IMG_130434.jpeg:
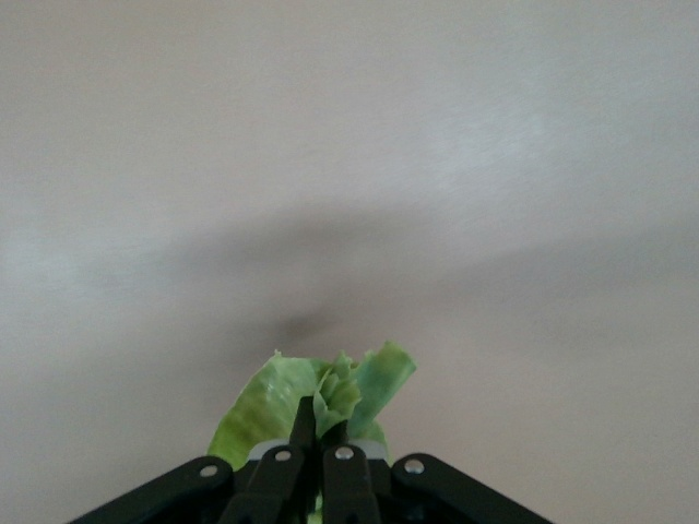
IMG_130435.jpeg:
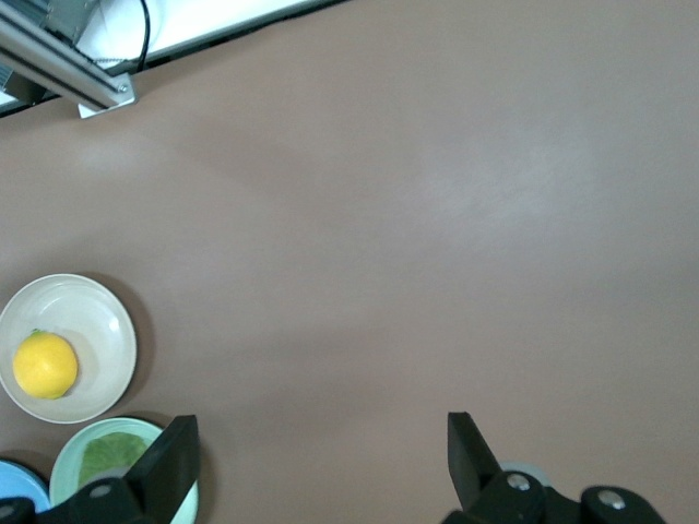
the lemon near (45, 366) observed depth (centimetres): 52.5
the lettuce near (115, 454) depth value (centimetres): 54.0
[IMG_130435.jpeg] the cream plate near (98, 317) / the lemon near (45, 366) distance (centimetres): 8.2
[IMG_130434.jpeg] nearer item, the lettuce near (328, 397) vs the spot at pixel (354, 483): spot at pixel (354, 483)
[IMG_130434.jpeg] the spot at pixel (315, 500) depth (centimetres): 12.9
